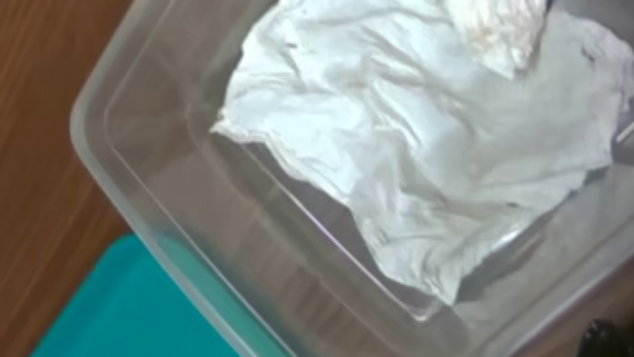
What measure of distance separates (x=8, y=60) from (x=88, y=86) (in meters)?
0.212

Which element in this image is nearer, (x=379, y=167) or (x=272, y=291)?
(x=379, y=167)

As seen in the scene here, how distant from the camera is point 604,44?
0.842 feet

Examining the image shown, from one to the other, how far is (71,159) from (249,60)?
6.59 inches

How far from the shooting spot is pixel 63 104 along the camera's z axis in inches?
16.02

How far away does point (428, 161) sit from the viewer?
0.282m

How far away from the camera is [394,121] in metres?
0.287

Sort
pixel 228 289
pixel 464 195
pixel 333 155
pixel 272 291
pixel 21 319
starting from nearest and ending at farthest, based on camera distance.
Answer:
pixel 228 289, pixel 464 195, pixel 333 155, pixel 272 291, pixel 21 319

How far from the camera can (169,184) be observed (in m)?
0.305

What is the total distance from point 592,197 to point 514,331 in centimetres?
9.0

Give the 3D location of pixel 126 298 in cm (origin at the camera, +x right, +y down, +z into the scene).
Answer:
(-12.4, 7.8, 40.3)

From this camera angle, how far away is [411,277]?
291 mm

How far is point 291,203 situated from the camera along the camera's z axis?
1.115ft

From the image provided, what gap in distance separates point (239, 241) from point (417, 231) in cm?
11.8

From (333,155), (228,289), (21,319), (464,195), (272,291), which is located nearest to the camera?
(228,289)

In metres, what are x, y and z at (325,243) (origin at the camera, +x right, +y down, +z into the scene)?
(0.004, 0.034, 0.335)

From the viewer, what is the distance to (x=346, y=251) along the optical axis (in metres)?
0.331

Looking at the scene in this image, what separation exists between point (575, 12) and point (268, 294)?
0.216 meters

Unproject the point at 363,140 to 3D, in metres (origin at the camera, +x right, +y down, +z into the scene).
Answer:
(0.022, -0.019, 0.305)

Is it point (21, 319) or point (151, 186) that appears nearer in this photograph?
point (151, 186)

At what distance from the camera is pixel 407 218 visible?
0.283m

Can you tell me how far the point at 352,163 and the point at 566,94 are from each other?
104 mm
